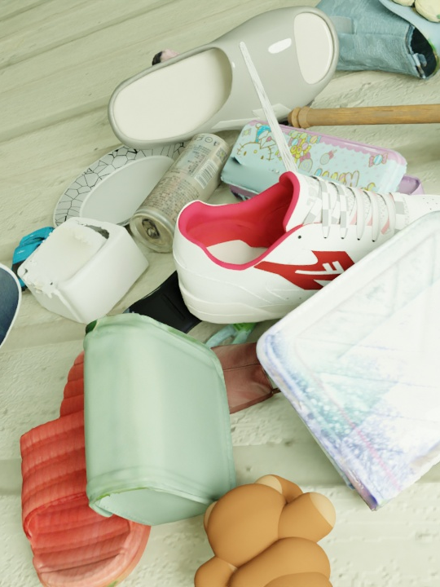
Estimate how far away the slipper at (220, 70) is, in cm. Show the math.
Opposite edges: (119, 140), (337, 33)
Real size across the view ≈ 25.7 cm
Size in pixels = √((337 − 119)² + (140 − 33)²) = 243 px
Focal length ≈ 750 px
Depth = focal length × real size / size in pixels = 750 × 25.7 / 243 = 79.3 cm
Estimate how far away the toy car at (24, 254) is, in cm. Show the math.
Opposite edges: (49, 226), (21, 287)
Real size across the view ≈ 7.7 cm
Size in pixels = √((49 − 21)² + (287 − 226)²) = 67 px
Depth = focal length × real size / size in pixels = 750 × 7.7 / 67 = 86.2 cm
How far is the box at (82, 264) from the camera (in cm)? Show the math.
Opposite edges: (122, 226), (45, 309)
Real size across the view ≈ 11.3 cm
Size in pixels = √((122 − 45)² + (309 − 226)²) = 113 px
Depth = focal length × real size / size in pixels = 750 × 11.3 / 113 = 75.0 cm
